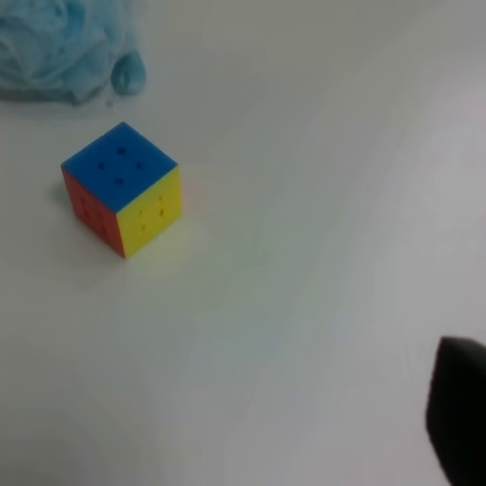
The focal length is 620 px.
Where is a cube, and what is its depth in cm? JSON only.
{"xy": [122, 181], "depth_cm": 39.6}
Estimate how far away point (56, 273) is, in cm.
42.1
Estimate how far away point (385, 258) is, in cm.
42.6
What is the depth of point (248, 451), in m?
0.357
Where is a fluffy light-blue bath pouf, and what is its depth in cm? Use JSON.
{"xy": [50, 50], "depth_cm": 45.1}
